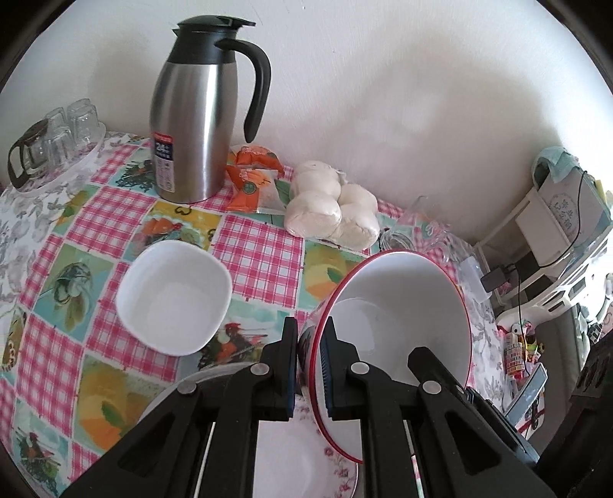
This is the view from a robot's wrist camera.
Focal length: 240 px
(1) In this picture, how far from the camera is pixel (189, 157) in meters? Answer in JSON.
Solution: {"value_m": 0.258}
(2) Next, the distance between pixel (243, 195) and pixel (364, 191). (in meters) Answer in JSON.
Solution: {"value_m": 0.187}
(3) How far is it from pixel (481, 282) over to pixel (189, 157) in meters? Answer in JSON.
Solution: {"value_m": 0.624}
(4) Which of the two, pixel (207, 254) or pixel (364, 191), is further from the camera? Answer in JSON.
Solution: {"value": "pixel (364, 191)"}
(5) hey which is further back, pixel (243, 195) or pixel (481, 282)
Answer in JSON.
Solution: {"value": "pixel (481, 282)"}
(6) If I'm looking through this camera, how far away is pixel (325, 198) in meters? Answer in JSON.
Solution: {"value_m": 0.313}
